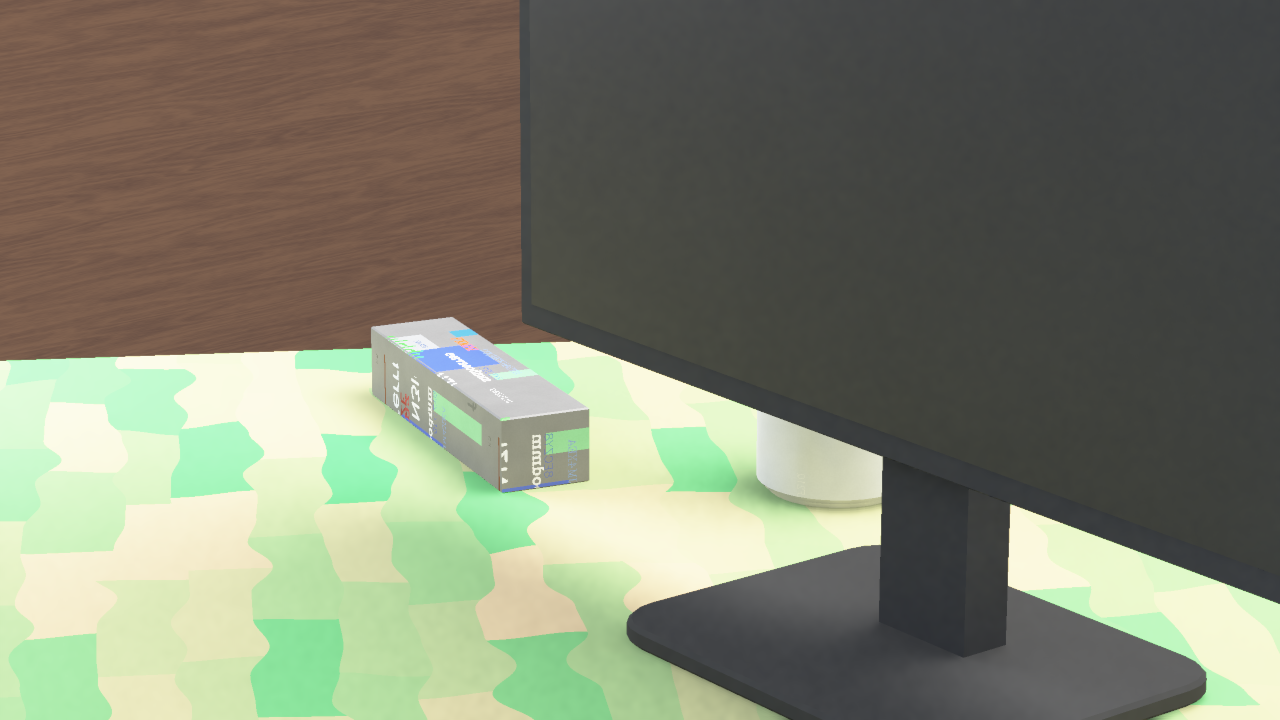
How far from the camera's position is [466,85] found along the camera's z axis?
4.649 metres

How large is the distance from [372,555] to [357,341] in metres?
2.977

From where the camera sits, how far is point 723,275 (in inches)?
61.87

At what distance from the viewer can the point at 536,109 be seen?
1.664 meters

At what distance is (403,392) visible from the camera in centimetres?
185.4

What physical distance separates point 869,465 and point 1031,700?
0.909 feet

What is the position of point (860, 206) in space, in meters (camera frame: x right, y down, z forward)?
(0.094, -0.066, 1.487)

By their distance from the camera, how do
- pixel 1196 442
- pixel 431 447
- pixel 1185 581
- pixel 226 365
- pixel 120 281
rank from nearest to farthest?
pixel 1196 442, pixel 1185 581, pixel 431 447, pixel 226 365, pixel 120 281

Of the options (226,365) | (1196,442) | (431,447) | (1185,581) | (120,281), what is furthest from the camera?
(120,281)

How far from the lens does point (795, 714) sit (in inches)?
57.21

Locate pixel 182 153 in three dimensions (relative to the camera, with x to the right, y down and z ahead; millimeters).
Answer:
(-574, -259, 4363)

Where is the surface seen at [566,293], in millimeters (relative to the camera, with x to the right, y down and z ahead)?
(-35, -32, 1671)

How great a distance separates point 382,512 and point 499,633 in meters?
0.177

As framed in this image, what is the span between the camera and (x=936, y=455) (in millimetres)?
1477

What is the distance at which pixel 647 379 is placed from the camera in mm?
1930

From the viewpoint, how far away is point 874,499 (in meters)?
1.720

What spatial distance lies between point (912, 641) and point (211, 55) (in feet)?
9.708

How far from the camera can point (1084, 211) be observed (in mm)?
1380

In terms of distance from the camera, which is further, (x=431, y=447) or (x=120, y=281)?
(x=120, y=281)

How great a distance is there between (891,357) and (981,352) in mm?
57

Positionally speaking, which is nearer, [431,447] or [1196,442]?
[1196,442]

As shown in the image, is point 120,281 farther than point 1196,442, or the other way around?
point 120,281

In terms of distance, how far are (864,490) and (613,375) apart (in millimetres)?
262
